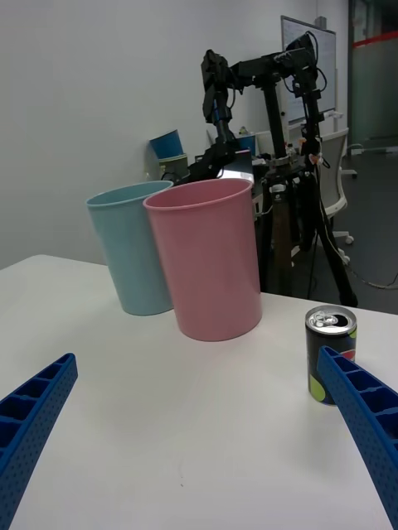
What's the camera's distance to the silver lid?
35.2 centimeters

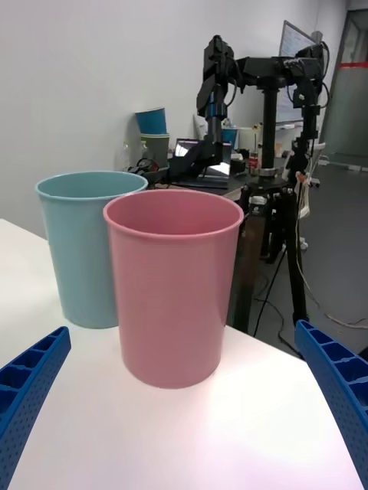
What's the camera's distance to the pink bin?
30.2 centimeters

